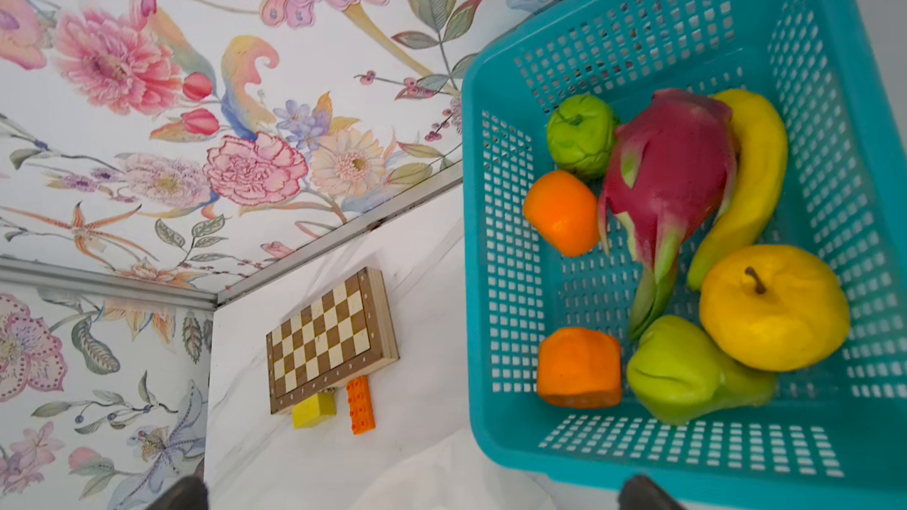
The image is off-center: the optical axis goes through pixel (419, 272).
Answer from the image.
Prompt: What is the position of the banana relative to the gripper's fingertip point, as x, y, z in metres with camera axes x right, y down, z forward?
Response: (0.256, -0.107, 0.215)

Prompt: what's the x/y/z offset of the yellow apple from the fingertips in metres? camera axes: x right, y down, z forward
Response: (0.228, -0.023, 0.166)

